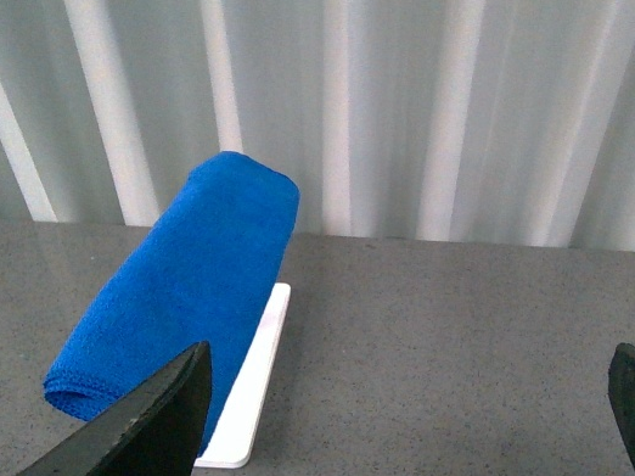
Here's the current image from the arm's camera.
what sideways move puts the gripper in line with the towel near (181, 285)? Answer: left: 13.6 cm
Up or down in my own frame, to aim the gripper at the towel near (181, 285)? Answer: down
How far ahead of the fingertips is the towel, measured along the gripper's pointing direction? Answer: approx. 21.0 cm
